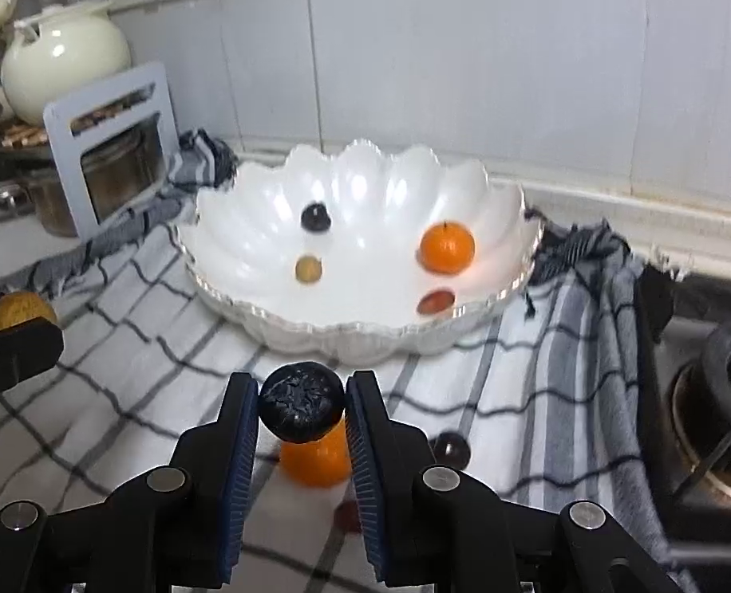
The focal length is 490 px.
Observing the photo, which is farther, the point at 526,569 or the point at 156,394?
the point at 156,394

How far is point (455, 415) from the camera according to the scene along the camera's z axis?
297 millimetres

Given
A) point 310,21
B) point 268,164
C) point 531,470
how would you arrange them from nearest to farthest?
point 531,470
point 310,21
point 268,164

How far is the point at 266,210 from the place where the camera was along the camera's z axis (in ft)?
1.482

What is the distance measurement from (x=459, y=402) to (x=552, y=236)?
21.0 centimetres

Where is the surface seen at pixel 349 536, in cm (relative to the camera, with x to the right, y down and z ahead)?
(-0.5, 12.7, 23.8)

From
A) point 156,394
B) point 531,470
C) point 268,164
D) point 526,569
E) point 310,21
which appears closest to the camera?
point 526,569

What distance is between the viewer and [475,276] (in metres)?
0.396

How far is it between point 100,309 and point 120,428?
138 mm

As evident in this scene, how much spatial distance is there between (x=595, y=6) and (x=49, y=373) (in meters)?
0.562

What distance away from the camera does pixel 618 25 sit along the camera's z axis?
14.02 inches

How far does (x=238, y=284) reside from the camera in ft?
1.235

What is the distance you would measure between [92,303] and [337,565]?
0.314 meters

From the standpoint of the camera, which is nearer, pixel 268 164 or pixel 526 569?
pixel 526 569

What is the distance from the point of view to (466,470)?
26.8cm

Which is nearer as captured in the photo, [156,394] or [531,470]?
[531,470]

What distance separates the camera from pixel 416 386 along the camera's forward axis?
12.58 inches

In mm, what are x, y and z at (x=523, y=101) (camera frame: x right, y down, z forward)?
(158, -184, 433)

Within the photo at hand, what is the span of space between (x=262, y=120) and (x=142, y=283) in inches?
9.47

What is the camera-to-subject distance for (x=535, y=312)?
37.8 cm

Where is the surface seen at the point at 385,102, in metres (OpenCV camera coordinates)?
(0.024, -0.199, 0.479)

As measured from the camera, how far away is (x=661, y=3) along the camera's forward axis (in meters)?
0.328

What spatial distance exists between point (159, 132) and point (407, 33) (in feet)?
1.023
